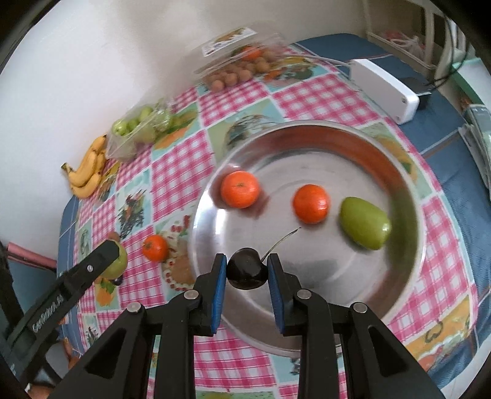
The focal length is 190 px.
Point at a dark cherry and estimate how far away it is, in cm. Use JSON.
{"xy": [246, 270], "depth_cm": 11.1}
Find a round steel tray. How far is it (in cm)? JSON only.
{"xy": [331, 155], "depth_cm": 18.8}
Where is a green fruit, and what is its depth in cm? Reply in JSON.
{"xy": [364, 222], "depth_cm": 13.3}
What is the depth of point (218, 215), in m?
0.21
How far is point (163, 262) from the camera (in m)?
0.24
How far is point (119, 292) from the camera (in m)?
0.26
